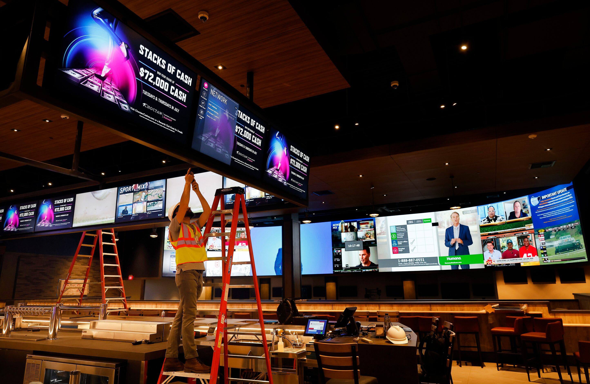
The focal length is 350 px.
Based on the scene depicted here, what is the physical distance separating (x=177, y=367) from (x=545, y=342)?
19.1ft

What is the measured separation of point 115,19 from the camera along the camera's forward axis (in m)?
2.07

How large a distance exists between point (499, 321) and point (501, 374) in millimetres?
1259

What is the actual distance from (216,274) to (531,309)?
959cm

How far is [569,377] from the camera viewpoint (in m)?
5.80

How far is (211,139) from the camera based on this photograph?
293 centimetres

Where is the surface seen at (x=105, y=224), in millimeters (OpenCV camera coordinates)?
(-3420, 580, 6223)

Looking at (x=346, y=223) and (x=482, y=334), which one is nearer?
(x=482, y=334)

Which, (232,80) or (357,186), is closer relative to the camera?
(232,80)

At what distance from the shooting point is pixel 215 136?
2.98 meters

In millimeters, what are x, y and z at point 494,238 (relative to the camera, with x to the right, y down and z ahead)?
(5633, 1320, 9766)

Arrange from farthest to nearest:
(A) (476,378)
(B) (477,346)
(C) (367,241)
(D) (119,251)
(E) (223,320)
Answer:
(D) (119,251) → (C) (367,241) → (B) (477,346) → (A) (476,378) → (E) (223,320)

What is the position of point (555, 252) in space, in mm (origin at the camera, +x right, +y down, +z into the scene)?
(6493, 1509, 8602)

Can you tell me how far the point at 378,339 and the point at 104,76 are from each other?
365 cm

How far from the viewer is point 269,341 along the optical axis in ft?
11.3

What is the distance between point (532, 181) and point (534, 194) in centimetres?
124

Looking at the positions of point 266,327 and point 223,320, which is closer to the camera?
point 223,320

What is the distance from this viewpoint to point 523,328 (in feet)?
20.9

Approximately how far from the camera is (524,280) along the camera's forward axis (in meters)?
10.9

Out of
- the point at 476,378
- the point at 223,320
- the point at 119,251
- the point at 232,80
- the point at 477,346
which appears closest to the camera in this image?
the point at 223,320

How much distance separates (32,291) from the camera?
11406 mm

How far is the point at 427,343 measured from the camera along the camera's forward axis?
14.0 feet

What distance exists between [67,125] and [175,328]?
3.37 m
